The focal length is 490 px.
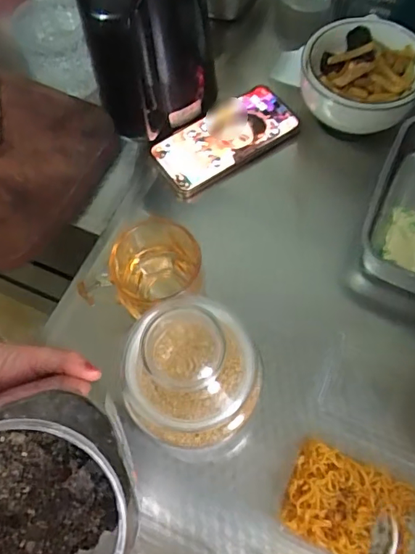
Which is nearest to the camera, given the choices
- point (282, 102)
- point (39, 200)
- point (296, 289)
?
point (39, 200)

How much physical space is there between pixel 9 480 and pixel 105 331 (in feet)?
0.64

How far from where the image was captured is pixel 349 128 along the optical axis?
508mm

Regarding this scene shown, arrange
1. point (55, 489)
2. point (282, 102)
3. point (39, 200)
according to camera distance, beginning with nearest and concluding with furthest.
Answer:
1. point (55, 489)
2. point (39, 200)
3. point (282, 102)

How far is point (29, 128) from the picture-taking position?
20.81 inches

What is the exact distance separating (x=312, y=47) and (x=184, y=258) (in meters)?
0.27

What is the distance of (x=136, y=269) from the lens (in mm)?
461

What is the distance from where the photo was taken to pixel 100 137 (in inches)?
20.60

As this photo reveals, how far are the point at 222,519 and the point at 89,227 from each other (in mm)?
309

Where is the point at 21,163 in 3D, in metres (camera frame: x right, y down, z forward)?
(-0.197, -0.121, 0.514)

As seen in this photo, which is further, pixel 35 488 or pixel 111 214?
pixel 111 214

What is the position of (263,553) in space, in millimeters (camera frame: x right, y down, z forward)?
(43, 213, 376)

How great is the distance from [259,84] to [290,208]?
469 millimetres

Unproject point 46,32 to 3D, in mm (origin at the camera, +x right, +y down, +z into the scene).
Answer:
(-187, -284, 563)

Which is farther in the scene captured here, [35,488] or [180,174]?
[180,174]

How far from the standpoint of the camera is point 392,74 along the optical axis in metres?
0.50

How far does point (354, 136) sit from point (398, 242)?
137mm

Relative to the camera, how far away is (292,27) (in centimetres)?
64.3

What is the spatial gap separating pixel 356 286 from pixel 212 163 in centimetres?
19.9

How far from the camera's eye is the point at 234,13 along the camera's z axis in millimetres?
614

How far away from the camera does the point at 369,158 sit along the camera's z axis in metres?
0.56

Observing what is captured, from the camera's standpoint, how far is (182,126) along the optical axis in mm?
546
